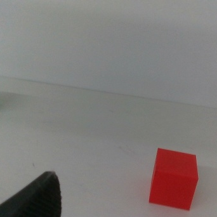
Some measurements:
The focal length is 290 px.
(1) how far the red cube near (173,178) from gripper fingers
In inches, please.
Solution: The Euclidean distance from the gripper fingertips to the red cube near (173,178) is 8.5 in.
